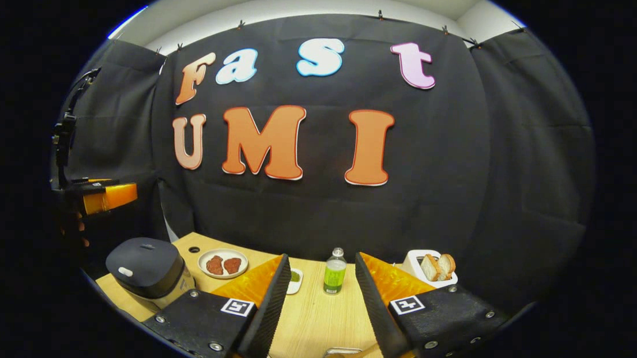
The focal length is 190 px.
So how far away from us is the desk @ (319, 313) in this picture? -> 15.4 inches.
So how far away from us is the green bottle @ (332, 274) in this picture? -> 17.9 inches.
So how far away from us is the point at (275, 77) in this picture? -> 24.4 inches.
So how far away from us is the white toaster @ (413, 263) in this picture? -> 17.2 inches.
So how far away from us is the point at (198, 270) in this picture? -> 20.0 inches.
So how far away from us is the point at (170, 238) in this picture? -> 39.0 inches.
